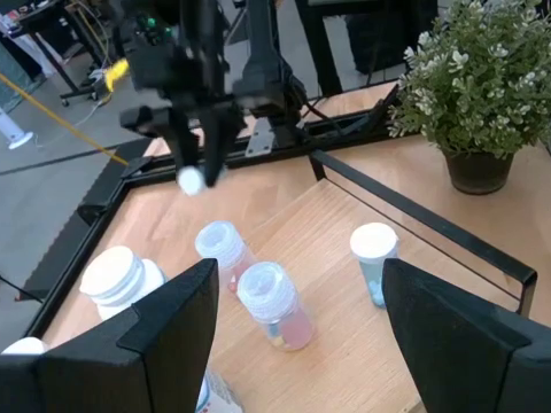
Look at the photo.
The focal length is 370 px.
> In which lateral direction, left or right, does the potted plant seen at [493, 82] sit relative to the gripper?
Right.
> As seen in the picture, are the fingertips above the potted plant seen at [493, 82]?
No.
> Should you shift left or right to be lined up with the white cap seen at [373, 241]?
Right.
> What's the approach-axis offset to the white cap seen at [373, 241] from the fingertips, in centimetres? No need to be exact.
10 centimetres.
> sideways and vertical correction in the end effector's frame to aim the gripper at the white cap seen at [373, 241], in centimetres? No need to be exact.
5 centimetres right; 4 centimetres down.
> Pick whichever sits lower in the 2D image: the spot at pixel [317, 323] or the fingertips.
The spot at pixel [317, 323].
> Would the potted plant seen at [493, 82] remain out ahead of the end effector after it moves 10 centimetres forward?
Yes.
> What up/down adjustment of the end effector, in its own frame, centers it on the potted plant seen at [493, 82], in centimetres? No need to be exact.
5 centimetres up.
